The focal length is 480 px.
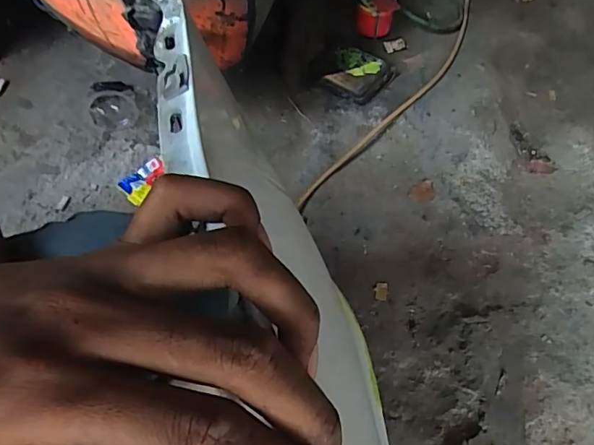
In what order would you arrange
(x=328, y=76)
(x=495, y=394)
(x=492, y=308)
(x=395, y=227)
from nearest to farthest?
(x=495, y=394) → (x=492, y=308) → (x=395, y=227) → (x=328, y=76)

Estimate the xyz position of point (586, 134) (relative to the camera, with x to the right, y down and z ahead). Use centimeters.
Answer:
(52.7, -16.1, 81.2)

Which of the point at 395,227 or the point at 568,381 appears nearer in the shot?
the point at 568,381

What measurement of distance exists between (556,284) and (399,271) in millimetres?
235

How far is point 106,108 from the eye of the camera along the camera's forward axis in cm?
81.6

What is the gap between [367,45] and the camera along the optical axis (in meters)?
0.917

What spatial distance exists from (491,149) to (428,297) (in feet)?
0.993

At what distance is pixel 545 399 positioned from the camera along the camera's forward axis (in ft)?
1.929

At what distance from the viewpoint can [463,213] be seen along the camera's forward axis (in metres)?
0.738

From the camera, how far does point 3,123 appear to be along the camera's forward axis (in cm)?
80.8

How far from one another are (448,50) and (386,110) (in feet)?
0.644

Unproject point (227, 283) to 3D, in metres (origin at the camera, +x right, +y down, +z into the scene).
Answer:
(-0.020, 0.019, 0.150)

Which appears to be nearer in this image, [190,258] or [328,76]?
[190,258]

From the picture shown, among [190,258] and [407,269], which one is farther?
[407,269]

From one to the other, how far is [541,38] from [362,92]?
1.340 ft

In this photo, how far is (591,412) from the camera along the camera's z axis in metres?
0.580

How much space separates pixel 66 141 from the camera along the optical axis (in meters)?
0.802

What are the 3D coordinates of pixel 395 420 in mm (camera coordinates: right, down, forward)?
(131, 258, 606)

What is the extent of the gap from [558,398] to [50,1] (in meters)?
0.796

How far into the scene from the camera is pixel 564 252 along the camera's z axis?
692 mm

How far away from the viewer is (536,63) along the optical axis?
2.933 feet

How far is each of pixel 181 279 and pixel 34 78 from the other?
84.6 cm

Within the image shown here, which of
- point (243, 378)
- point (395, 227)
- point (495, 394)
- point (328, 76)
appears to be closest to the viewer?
point (243, 378)
